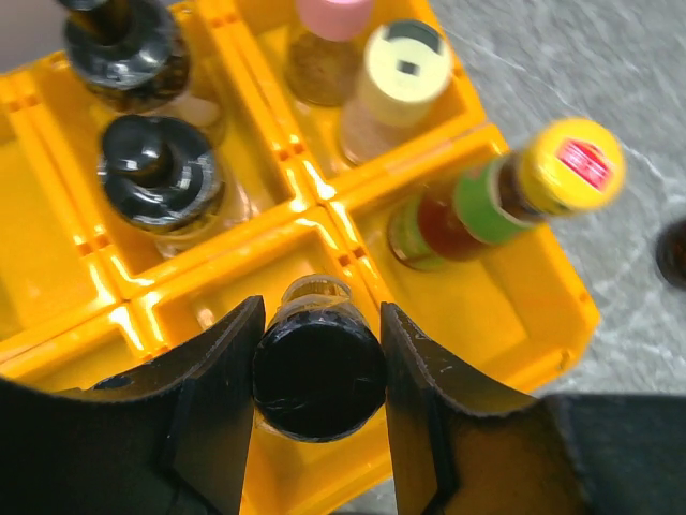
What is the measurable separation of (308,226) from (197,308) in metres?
0.119

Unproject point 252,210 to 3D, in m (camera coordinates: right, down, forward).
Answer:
(-0.067, -0.037, 0.314)

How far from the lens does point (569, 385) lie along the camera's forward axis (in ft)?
1.091

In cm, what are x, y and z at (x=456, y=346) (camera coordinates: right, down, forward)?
(8.8, 6.6, 32.2)

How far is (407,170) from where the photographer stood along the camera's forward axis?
24.9 centimetres

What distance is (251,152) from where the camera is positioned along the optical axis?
316 millimetres

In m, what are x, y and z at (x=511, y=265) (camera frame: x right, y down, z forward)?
(0.122, 0.004, 0.301)

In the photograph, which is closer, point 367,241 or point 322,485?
point 322,485

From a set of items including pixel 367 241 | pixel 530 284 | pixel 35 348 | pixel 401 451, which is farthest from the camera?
pixel 367 241

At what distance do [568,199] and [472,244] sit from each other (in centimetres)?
7.0

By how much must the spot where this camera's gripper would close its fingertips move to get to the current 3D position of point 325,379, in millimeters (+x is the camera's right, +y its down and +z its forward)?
(1, 15, -34)

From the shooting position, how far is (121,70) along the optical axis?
0.202m

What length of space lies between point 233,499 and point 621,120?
410 millimetres

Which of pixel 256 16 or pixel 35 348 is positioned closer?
pixel 35 348

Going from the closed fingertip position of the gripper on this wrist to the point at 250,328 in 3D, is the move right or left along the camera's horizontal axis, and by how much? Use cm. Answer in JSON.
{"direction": "left", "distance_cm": 2.0}

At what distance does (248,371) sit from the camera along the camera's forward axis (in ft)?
0.385

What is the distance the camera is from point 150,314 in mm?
227

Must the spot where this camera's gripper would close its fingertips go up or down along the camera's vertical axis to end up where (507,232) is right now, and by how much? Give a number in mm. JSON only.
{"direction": "up", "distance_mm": 30}

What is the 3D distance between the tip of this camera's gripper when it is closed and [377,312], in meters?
0.096

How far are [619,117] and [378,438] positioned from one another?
33.2 centimetres

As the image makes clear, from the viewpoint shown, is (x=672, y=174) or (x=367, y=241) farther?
(x=672, y=174)

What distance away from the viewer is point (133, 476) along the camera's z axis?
60 millimetres

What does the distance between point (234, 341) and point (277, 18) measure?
0.964ft

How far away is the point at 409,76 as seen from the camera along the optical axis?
22.0 centimetres

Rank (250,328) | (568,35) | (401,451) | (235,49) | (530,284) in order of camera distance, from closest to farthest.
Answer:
(401,451), (250,328), (235,49), (530,284), (568,35)

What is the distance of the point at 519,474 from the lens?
41 mm

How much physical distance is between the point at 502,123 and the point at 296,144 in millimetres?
193
